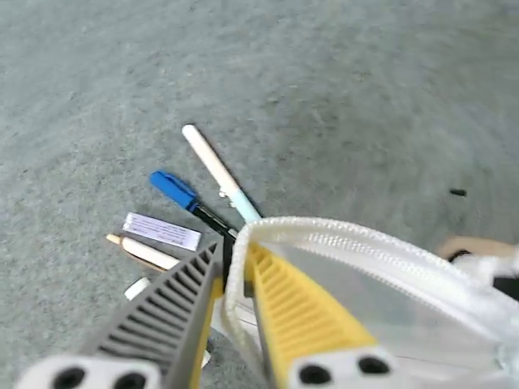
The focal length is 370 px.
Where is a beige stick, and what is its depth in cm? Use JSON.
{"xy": [139, 251], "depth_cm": 27.9}
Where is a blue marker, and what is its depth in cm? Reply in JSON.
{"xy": [180, 193], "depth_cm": 28.3}
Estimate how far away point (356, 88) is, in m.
0.307
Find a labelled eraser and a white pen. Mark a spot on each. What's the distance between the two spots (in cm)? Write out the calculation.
Labelled eraser: pixel (162, 232), depth ~ 28.3 cm
White pen: pixel (212, 168), depth ~ 29.3 cm
Gap across the image ~ 6.2 cm
Depth gap = 29.3 - 28.3 = 1.0 cm
Straight-line distance = sqrt(gap across the image**2 + depth gap**2) = sqrt(6.2**2 + 1.0**2) = 6.3 cm
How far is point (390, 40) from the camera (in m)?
0.312
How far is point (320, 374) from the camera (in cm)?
7.3
